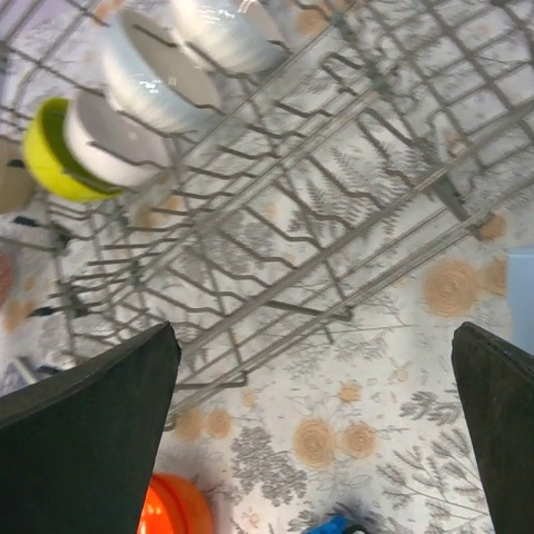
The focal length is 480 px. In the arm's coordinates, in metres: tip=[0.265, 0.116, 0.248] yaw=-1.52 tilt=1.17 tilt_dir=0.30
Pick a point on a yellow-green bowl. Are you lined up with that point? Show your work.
Yellow-green bowl: at (50, 161)
Spot straight below the gripper: (486, 361)
Gap right in the image ≈ -0.346 m
Gap up in the image ≈ 0.188 m
Image right, in the arm's axes = (cos(yaw), sin(yaw)) = (cos(-1.52), sin(-1.52)) = (0.051, -0.999)
Image up, in the arm's axes = (-sin(yaw), cos(yaw)) = (0.999, 0.051)
Move = gap right × image right + gap up × image up = -0.346 × (0.051, -0.999) + 0.188 × (0.999, 0.051) = (0.170, 0.355) m
Target = tip + move = (0.265, 0.116) + (0.170, 0.355) = (0.435, 0.471) m
Distance to move = √(0.170² + 0.355²) = 0.394 m
Lined up (within 0.02 m)? 0.394 ≥ 0.02, so no
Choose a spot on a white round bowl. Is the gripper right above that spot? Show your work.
White round bowl: at (227, 27)
Spot straight below the gripper: (486, 361)
Gap right in the image ≈ -0.151 m
Gap up in the image ≈ 0.262 m
Image right, in the arm's axes = (cos(yaw), sin(yaw)) = (cos(-1.52), sin(-1.52)) = (0.051, -0.999)
Image up, in the arm's axes = (-sin(yaw), cos(yaw)) = (0.999, 0.051)
Move = gap right × image right + gap up × image up = -0.151 × (0.051, -0.999) + 0.262 × (0.999, 0.051) = (0.254, 0.164) m
Target = tip + move = (0.265, 0.116) + (0.254, 0.164) = (0.519, 0.280) m
Distance to move = √(0.254² + 0.164²) = 0.302 m
Lined up (within 0.02 m)? 0.302 ≥ 0.02, so no
